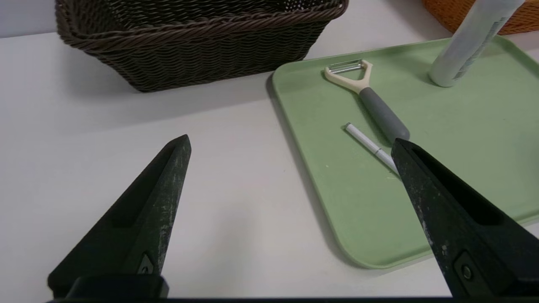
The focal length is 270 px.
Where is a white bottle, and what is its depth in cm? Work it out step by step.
Pixel: (491, 11)
Edges: (460, 25), (485, 46)
Apparent size = √((485 − 460)² + (46 − 25)²) = 33 px
Physical size ≈ 3.7 cm
Depth = focal length × physical size / apparent size = 270 × 3.7 / 33 = 30.3 cm
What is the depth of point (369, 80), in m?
0.366
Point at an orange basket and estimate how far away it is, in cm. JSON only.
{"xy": [524, 22], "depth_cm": 42.3}
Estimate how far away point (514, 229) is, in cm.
7.2
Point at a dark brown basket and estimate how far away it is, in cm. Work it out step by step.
Pixel: (174, 43)
Edges: (70, 45), (310, 45)
Apparent size = 310 − 70 = 240 px
Physical size ≈ 25.4 cm
Depth = focal length × physical size / apparent size = 270 × 25.4 / 240 = 28.6 cm
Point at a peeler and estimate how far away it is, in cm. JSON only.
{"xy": [392, 126], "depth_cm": 29.9}
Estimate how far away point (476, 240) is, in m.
0.071
